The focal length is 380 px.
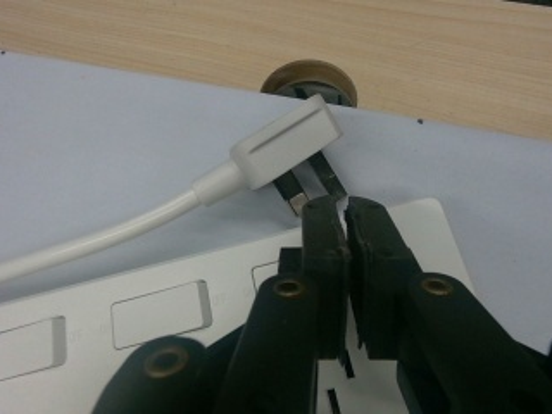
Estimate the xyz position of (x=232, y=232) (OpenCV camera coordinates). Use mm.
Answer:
(-17, 10, 148)

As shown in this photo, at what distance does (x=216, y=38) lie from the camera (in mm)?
210

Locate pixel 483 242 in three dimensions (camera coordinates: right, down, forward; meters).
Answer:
(0.077, 0.013, 0.132)

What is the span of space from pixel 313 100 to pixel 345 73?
0.084m

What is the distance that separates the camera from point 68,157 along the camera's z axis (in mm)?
168

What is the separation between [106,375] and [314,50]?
17.3 cm

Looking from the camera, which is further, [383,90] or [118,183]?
[383,90]

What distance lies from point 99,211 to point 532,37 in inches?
8.93

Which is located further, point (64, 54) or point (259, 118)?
point (64, 54)

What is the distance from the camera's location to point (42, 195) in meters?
0.164

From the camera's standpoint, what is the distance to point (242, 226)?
0.148 m

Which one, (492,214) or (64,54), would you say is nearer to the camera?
(492,214)

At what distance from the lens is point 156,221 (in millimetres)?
131

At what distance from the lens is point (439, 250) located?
11.0cm

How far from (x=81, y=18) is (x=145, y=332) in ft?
0.652

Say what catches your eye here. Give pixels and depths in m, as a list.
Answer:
- white plug (287, 145): 0.119 m
- white power strip (156, 314): 0.115 m
- round brown fitting (309, 81): 0.193 m

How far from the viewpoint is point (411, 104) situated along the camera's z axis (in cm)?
18.2

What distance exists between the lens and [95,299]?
119 millimetres
